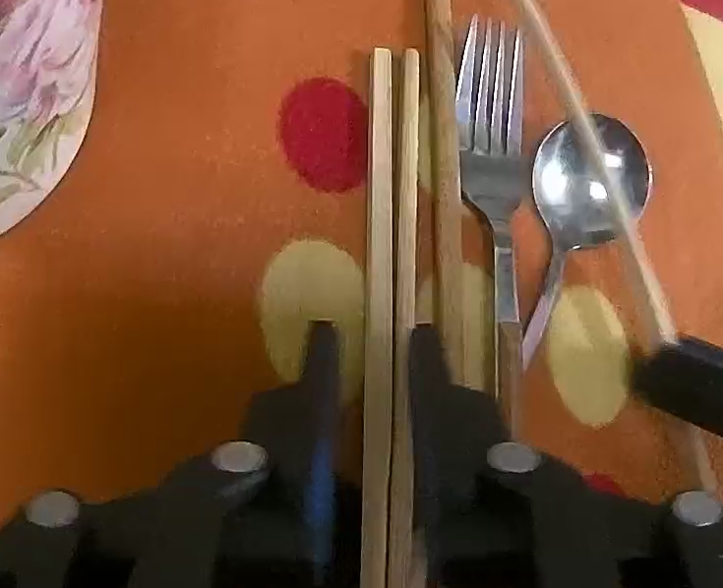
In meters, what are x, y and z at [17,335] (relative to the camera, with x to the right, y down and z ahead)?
(-0.081, 0.012, 0.127)

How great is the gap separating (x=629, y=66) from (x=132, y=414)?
0.211 metres

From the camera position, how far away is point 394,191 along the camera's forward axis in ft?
0.540

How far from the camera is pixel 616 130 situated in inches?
6.61

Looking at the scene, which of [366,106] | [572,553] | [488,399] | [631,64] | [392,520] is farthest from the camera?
[631,64]

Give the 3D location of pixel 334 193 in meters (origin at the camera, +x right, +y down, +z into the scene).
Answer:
(-0.007, -0.027, 0.160)

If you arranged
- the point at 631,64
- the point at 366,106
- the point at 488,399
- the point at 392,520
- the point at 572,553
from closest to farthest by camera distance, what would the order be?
the point at 572,553, the point at 488,399, the point at 392,520, the point at 366,106, the point at 631,64

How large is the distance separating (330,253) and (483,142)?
59 millimetres

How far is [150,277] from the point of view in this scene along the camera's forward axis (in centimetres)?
14.0

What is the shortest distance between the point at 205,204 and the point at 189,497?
0.295 feet

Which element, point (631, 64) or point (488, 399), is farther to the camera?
point (631, 64)

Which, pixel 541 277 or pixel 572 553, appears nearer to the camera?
pixel 572 553

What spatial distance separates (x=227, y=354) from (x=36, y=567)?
8.3cm

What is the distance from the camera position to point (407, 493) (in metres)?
0.141

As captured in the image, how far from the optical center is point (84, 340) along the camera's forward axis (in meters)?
0.132

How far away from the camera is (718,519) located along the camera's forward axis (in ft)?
0.222

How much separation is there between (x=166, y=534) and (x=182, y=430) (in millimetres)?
67

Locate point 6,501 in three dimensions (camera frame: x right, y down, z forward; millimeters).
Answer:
(-80, 51, 117)

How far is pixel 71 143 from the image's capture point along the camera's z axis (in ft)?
0.435

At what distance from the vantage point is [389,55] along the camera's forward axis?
17.4 cm

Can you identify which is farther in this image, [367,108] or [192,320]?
[367,108]

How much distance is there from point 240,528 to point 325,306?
0.080m

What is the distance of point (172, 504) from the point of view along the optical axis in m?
0.074
